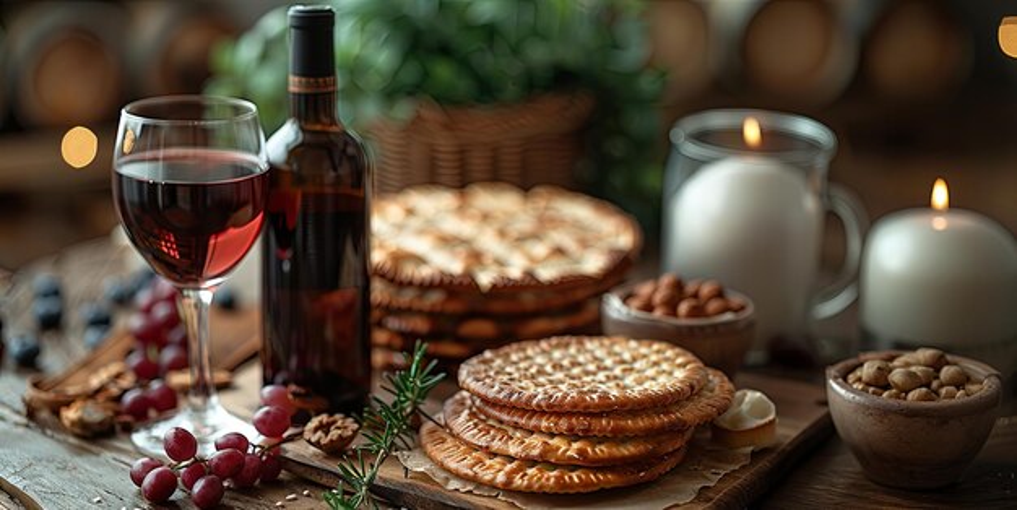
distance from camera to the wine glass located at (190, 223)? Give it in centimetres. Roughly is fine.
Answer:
108cm
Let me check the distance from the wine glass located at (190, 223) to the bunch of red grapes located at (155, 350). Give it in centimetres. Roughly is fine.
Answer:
24cm
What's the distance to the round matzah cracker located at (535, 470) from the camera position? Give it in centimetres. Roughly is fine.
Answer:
102cm
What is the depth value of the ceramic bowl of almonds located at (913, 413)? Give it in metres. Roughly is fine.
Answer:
1.03m
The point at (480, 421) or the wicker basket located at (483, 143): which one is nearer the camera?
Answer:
The point at (480, 421)
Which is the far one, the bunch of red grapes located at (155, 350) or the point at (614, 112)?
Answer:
The point at (614, 112)
